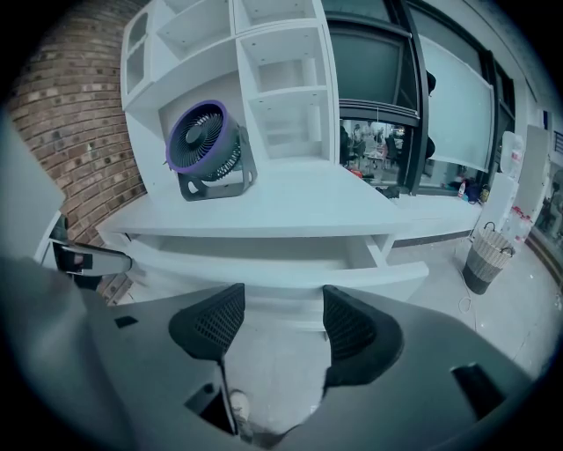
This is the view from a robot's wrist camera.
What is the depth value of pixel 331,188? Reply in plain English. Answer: Close to 9.0 in.
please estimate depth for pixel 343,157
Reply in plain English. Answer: Looks like 42.7 in.
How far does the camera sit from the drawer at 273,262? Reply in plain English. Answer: It's roughly 10.3 in from the lens.
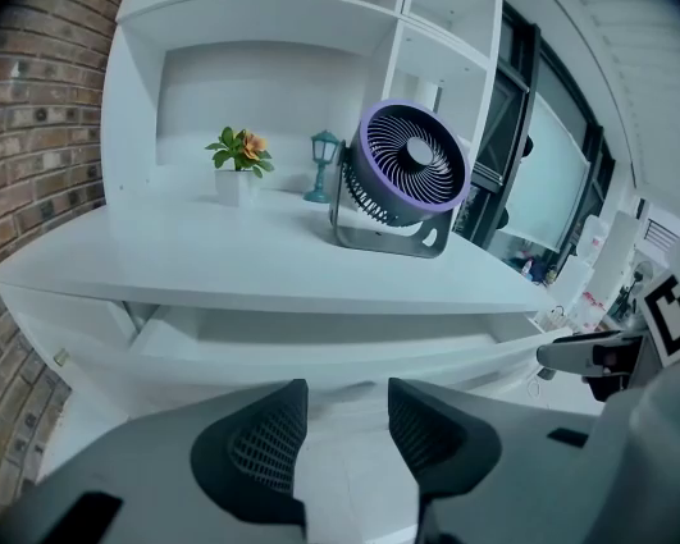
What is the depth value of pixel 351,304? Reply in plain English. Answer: Close to 5.8 in.
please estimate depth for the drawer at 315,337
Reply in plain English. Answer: Looks like 10.6 in.
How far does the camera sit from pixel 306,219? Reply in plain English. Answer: It's roughly 12.9 in from the lens.
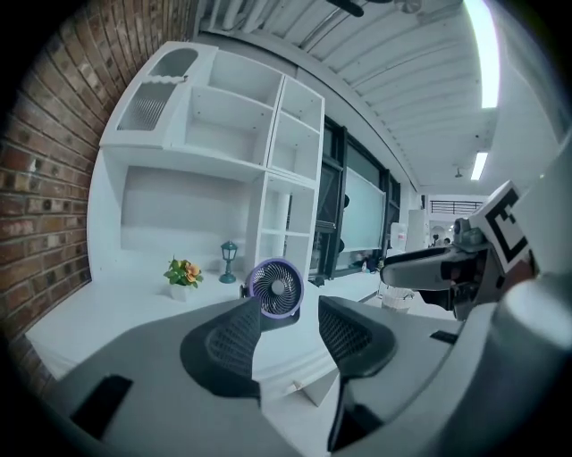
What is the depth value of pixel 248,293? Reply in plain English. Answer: Close to 11.7 in.
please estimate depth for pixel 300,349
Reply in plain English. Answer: Looks like 10.2 in.
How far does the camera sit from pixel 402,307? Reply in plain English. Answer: It's roughly 43.3 in from the lens.
